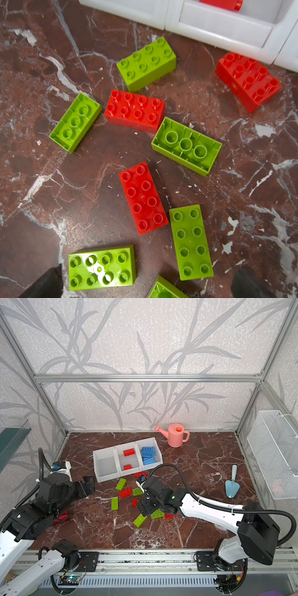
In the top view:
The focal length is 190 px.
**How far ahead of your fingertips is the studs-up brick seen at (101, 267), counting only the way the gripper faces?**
Approx. 6.2 cm.

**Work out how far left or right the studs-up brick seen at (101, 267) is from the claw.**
About 3.9 cm left.

